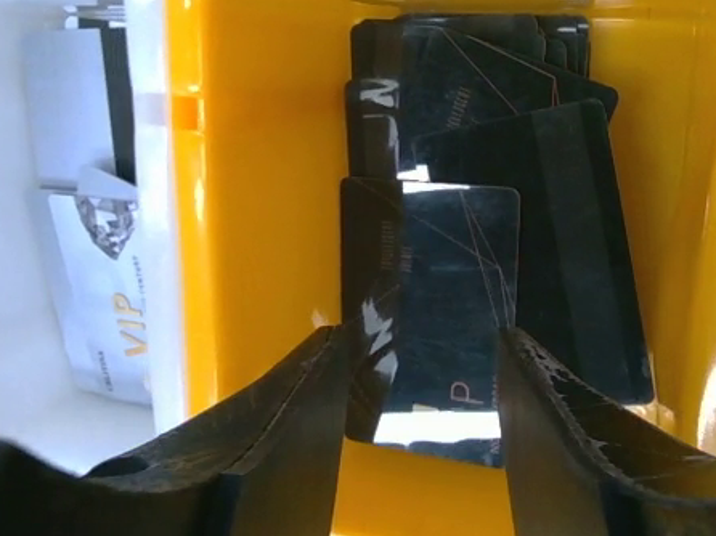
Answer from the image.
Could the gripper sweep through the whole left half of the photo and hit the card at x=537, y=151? no
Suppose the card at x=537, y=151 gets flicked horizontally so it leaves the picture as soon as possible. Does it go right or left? right
